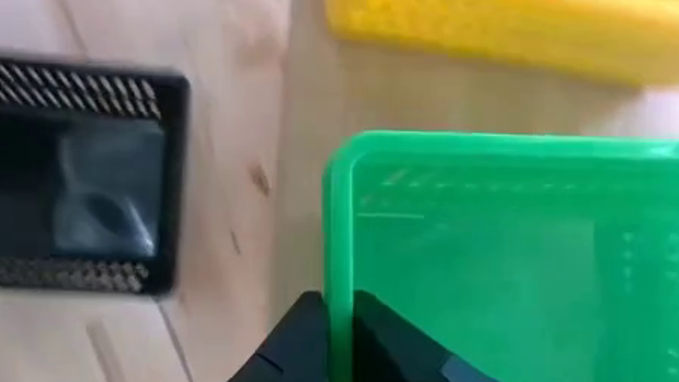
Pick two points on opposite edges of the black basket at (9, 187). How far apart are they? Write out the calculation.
True span ≈ 11.1 cm
Opposite edges: (1, 285), (20, 59)
Span in pixels = √((20 − 1)² + (285 − 59)²) = 227 px
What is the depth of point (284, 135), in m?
0.31
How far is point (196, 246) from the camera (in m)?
0.30
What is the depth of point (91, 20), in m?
0.29
